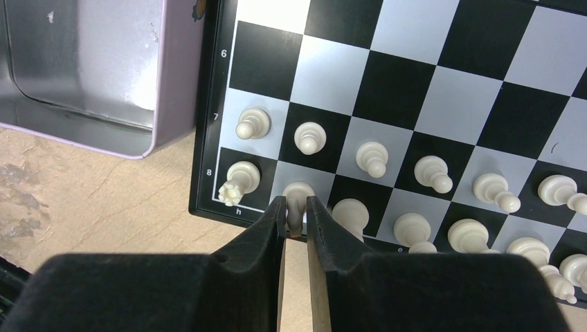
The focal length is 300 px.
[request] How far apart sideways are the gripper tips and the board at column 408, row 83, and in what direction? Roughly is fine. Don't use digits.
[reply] Right five centimetres
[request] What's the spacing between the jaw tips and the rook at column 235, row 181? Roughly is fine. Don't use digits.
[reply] Three centimetres
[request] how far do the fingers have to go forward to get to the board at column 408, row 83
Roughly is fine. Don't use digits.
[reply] Four centimetres
